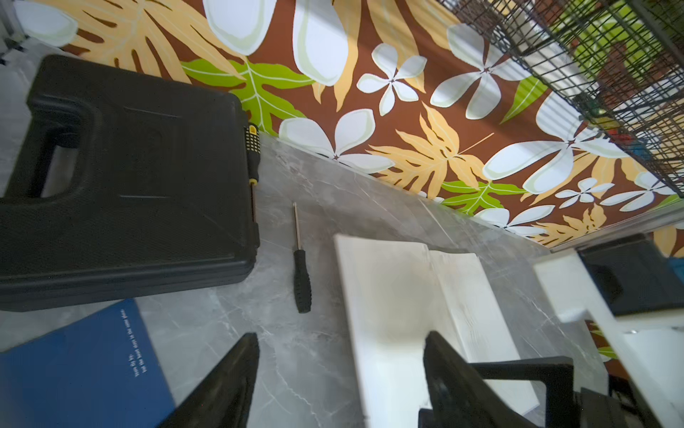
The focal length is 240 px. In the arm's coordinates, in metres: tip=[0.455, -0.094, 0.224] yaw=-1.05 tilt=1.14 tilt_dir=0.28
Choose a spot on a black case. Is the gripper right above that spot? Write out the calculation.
Black case: pixel (129, 186)
Where the gripper would land: (249, 375)
Error right in the image ~ -0.144 m
Error up in the image ~ 0.130 m
Image right, in the arm's axes = (cos(yaw), sin(yaw)) = (cos(-1.05), sin(-1.05)) = (0.498, -0.867)
Image up, in the arm's axes = (-sin(yaw), cos(yaw)) = (0.867, 0.498)
Move = error right * image right + error up * image up = -0.144 * (0.498, -0.867) + 0.130 * (0.867, 0.498) = (0.041, 0.190) m
Target = tip + move = (0.455, -0.094) + (0.041, 0.190) = (0.496, 0.096) m
Length of the move = sqrt(0.041**2 + 0.190**2) = 0.194 m
Lined up (within 0.02 m)? 0.194 >= 0.02, so no
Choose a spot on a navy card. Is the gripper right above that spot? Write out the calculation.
Navy card: pixel (74, 370)
Where the gripper would land: (249, 375)
Error right in the image ~ -0.139 m
Error up in the image ~ 0.001 m
Image right, in the arm's axes = (cos(yaw), sin(yaw)) = (cos(-1.05), sin(-1.05)) = (0.498, -0.867)
Image up, in the arm's axes = (-sin(yaw), cos(yaw)) = (0.867, 0.498)
Move = error right * image right + error up * image up = -0.139 * (0.498, -0.867) + 0.001 * (0.867, 0.498) = (-0.068, 0.121) m
Target = tip + move = (0.455, -0.094) + (-0.068, 0.121) = (0.387, 0.027) m
Length of the move = sqrt((-0.068)**2 + 0.121**2) = 0.139 m
Lined up (within 0.02 m)? 0.139 >= 0.02, so no
